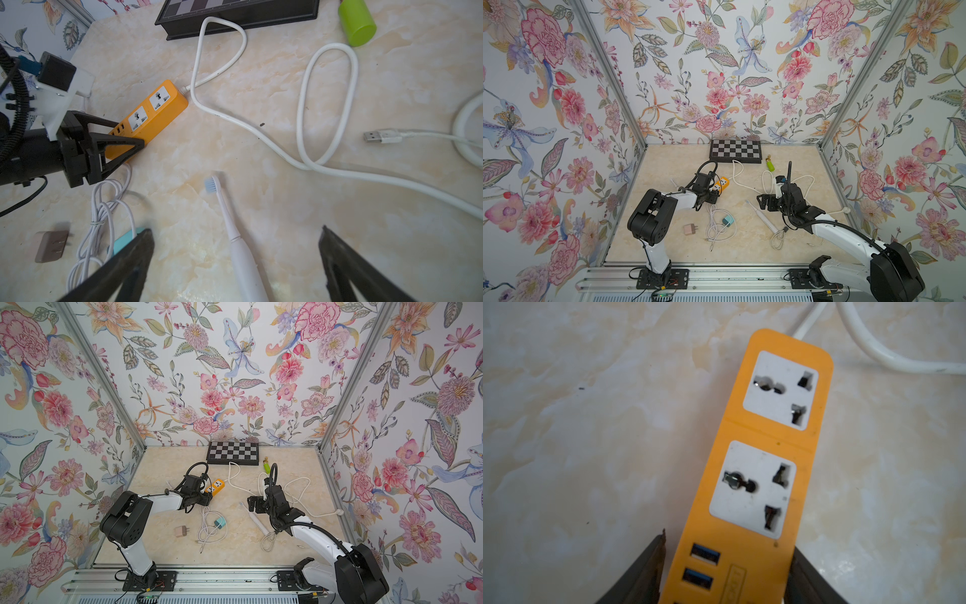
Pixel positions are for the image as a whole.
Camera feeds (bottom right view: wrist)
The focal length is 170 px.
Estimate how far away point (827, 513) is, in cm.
10.6
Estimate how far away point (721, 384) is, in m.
0.118
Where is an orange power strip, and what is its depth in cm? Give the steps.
Position in the image: (757, 458)
Edges: (707, 464), (805, 498)
Span in pixels = √((805 - 707)² + (498 - 464)²) = 104 px
Real span ≈ 4.5 cm
Distance from the camera = focal length × real span / span in pixels = 170 × 4.5 / 104 = 7.4 cm
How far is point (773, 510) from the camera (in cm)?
7.3
